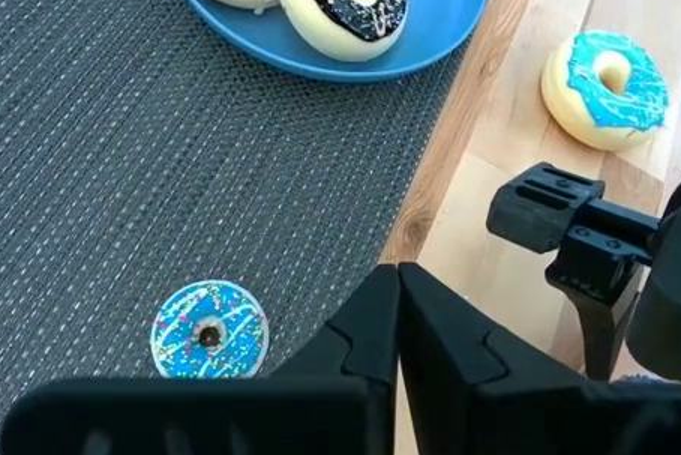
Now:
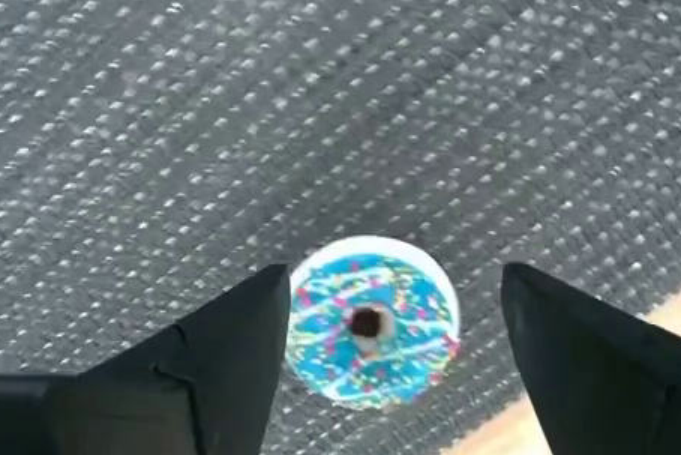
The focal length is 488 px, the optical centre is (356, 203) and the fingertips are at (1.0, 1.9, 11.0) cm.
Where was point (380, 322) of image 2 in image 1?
[218, 332]
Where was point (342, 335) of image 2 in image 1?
[195, 344]
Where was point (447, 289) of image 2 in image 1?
[239, 288]
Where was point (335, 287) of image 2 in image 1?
[177, 310]
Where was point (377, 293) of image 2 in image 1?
[202, 304]
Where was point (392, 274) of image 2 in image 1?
[206, 289]
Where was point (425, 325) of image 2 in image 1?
[237, 310]
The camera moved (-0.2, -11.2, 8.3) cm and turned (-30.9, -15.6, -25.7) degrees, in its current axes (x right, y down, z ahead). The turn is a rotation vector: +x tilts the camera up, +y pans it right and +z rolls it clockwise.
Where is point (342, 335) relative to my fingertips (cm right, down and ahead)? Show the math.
In image 1: (195, 344)
Lens distortion: small
Without the rotation = (195, 344) rotated by (30.9, 15.6, 25.7) degrees = (346, 28)
Disparity in y = 28 - 335 = -307 px
Pixels from centre = 28 - 203 = -175 px
Depth = (focal length * move down - pixels from centre * move ahead) / disparity = (488 * (-11.2) - (-175) * 8.3) / (-307) = (-5465.6 - (-1452.5)) / (-307) = -4013.1 / (-307) = 13.1 cm
Right of the camera = (x - centre x) * depth / focal length = (342 - 356) * 13.1 / 488 = -0.4 cm
Down from the camera = (y - centre y) * depth / focal length = (335 - 203) * 13.1 / 488 = 3.5 cm
From the fingertips = (right, down, depth) - fingertips = (-0.4, 3.5, 13.1) - (1.0, 1.9, 11.0) = (-1.4, 1.6, 2.1) cm
If I closed now, would that point be between the fingertips? no
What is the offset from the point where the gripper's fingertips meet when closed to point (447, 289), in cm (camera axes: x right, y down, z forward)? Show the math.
In image 1: (239, 288)
Lens distortion: small
Without the rotation = (239, 288) rotated by (30.9, 15.6, 25.7) degrees = (405, -8)
Disparity in y = -8 - 289 = -297 px
Pixels from centre = -8 - 203 = -211 px
Depth = (focal length * move down - pixels from centre * move ahead) / disparity = (488 * (-11.2) - (-211) * 8.3) / (-297) = (-5465.6 - (-1751.3)) / (-297) = -3714.3 / (-297) = 12.5 cm
Right of the camera = (x - centre x) * depth / focal length = (447 - 356) * 12.5 / 488 = 2.3 cm
Down from the camera = (y - centre y) * depth / focal length = (289 - 203) * 12.5 / 488 = 2.2 cm
From the fingertips = (right, down, depth) - fingertips = (2.3, 2.2, 12.5) - (1.0, 1.9, 11.0) = (1.3, 0.3, 1.5) cm
If I closed now, would that point be between the fingertips? maybe
